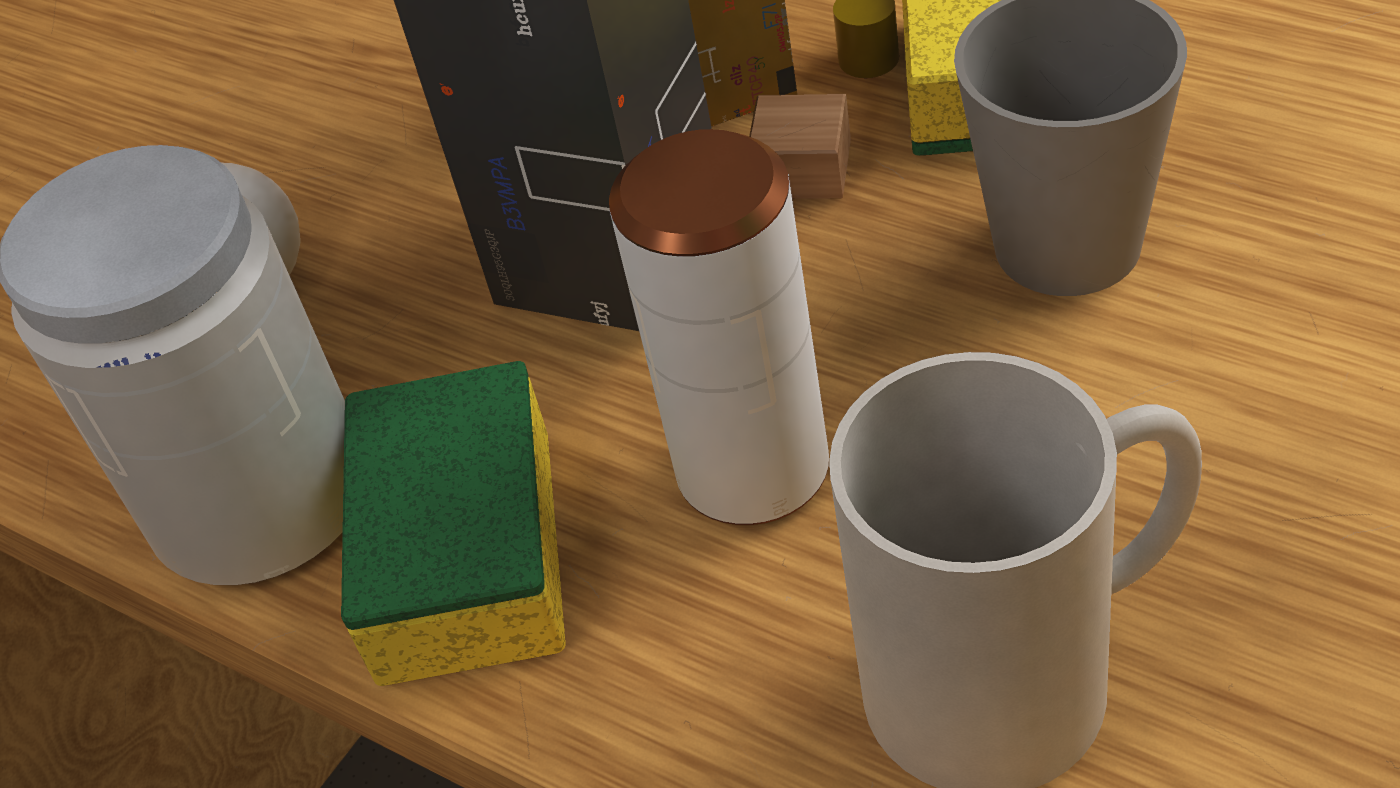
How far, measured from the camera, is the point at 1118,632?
0.553 meters

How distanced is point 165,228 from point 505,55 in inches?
4.90

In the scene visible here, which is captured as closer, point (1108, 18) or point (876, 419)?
point (876, 419)

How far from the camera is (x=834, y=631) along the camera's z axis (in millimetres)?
569

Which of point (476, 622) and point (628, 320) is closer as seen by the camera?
point (476, 622)

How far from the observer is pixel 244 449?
56.7cm

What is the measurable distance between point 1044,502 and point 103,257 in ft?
0.939

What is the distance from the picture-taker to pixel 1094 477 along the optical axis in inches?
19.01

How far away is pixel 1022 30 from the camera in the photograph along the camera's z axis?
0.633m

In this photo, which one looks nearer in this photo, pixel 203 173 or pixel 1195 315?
pixel 203 173

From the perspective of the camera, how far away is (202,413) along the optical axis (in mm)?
549

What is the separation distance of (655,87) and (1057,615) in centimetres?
24.7

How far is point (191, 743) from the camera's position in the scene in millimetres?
1345

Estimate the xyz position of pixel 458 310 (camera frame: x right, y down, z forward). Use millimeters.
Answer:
(-93, -32, 692)

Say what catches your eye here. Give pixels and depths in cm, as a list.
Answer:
- cap (866, 36): 73.3 cm
- mug (986, 493): 52.9 cm

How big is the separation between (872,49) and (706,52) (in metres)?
0.072

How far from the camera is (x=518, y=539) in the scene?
22.12 inches

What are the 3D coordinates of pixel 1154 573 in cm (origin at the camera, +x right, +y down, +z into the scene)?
(14.4, 5.7, 56.6)
